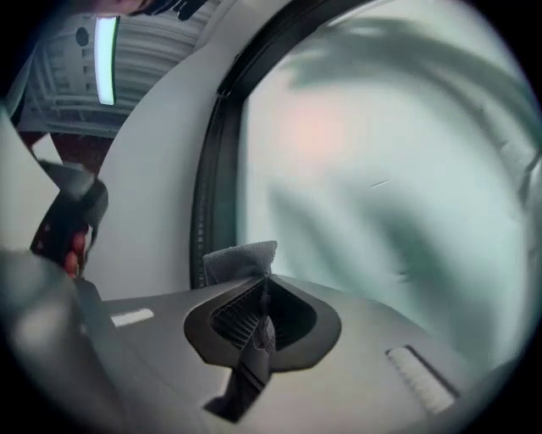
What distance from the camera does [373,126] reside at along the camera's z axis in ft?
0.314

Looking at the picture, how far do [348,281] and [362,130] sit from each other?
0.518 ft

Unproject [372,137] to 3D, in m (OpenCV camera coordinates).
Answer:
(0.104, -0.079, 0.098)

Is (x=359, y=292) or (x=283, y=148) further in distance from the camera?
(x=283, y=148)

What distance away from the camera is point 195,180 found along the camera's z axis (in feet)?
1.101

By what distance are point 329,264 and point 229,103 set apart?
0.573 m

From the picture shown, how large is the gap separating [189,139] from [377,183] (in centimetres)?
49.3

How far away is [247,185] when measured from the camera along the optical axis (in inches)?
10.62

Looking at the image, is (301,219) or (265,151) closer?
(301,219)

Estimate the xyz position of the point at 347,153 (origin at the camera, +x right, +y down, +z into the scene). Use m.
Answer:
(0.084, -0.066, 0.118)

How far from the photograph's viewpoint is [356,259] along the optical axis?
0.103 m

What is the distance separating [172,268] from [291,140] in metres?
0.382

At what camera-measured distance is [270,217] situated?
201mm

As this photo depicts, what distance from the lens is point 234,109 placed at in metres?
0.381

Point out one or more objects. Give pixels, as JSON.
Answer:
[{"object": "cloth", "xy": [242, 258]}, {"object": "glass", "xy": [381, 153]}]

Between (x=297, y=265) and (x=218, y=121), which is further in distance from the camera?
(x=218, y=121)

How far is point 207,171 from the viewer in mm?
275

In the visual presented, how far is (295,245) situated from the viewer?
0.158 metres
